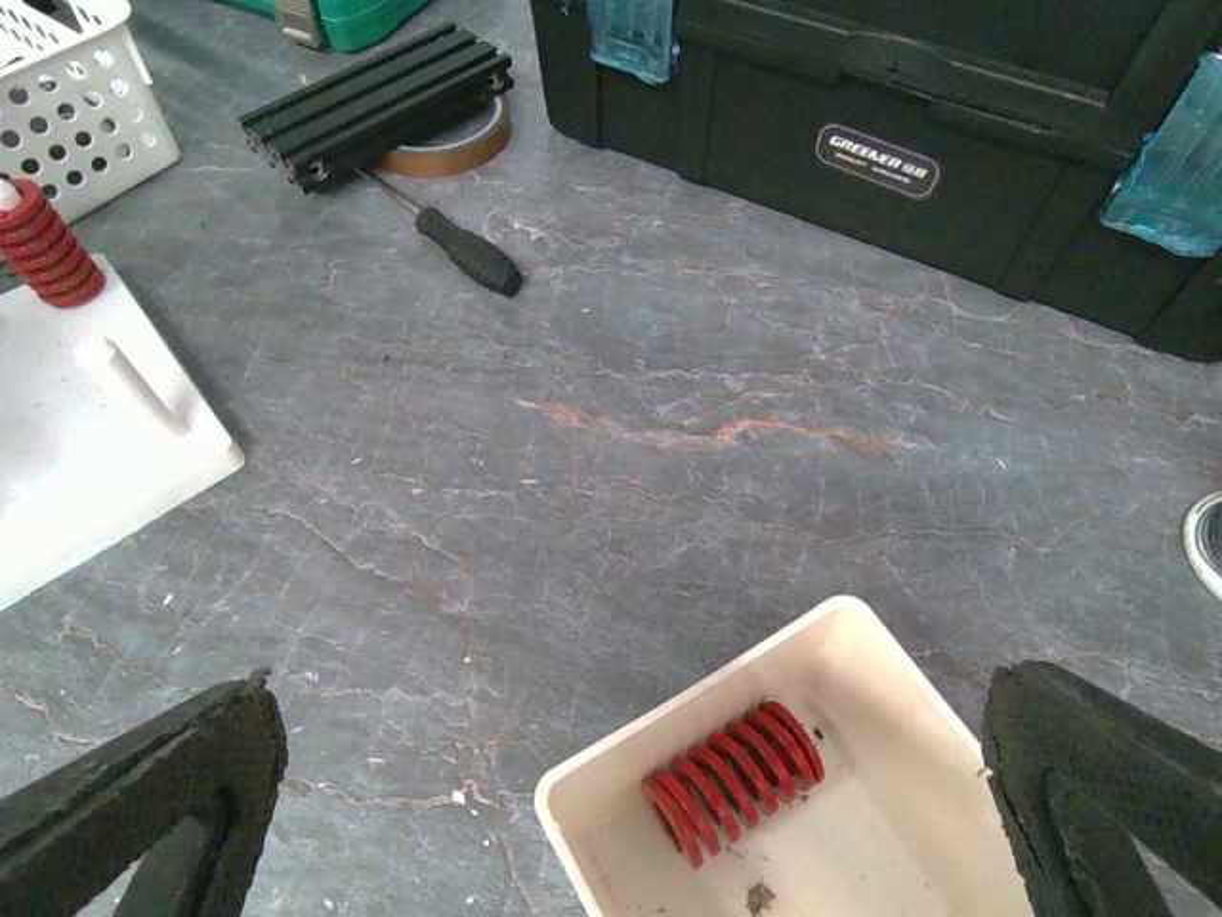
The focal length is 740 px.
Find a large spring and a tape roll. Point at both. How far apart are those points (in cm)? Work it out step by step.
Large spring: at (753, 765), depth ~ 22.7 cm
Tape roll: at (455, 157), depth ~ 42.3 cm
Offset in the image plane ~ 29.6 cm
Depth offset = 42.3 - 22.7 = 19.6 cm
Distance = sqrt(offset in the image plane**2 + depth offset**2) = sqrt(29.6**2 + 19.6**2) = 35.5 cm
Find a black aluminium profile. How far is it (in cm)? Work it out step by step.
Location: (340, 123)
Opposite edges: (269, 159), (497, 52)
Size in the image = sqrt((497 - 269)**2 + (159 - 52)**2) = 252 px
True size ~ 14.8 cm
Depth = focal length * true size / size in the image = 740 * 14.8 / 252 = 43.5 cm
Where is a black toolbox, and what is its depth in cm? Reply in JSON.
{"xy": [961, 134], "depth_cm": 32.0}
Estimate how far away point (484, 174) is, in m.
0.429
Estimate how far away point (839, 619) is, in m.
0.219
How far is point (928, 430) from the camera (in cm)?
33.4
